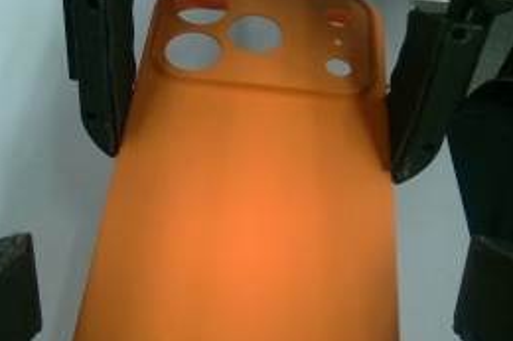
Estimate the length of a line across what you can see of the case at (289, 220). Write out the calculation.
True size ≈ 6.4 cm
Opposite edges: (103, 220), (393, 220)
Size in the image = 393 - 103 = 290 px
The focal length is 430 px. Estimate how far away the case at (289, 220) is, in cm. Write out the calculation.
Distance from the camera = focal length × true size / size in the image = 430 × 6.4 / 290 = 9.5 cm
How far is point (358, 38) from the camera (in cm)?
12.0
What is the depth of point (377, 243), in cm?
9.3
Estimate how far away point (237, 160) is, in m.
0.101
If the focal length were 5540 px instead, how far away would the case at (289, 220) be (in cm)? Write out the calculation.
Distance from the camera = focal length × true size / size in the image = 5540 × 6.4 / 290 = 122.3 cm
